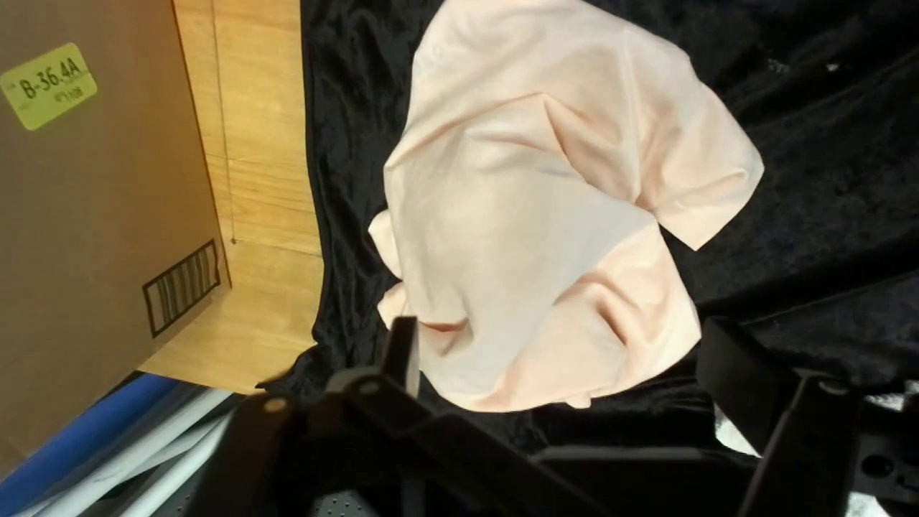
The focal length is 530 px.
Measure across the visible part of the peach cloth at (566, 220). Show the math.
Real size ≈ 17.4 cm
Edge pixels: (392, 153), (673, 262)
Apparent size = √((673 − 392)² + (262 − 153)²) = 301 px
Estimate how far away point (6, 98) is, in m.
0.231
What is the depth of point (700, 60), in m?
0.295
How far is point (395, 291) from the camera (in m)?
0.342
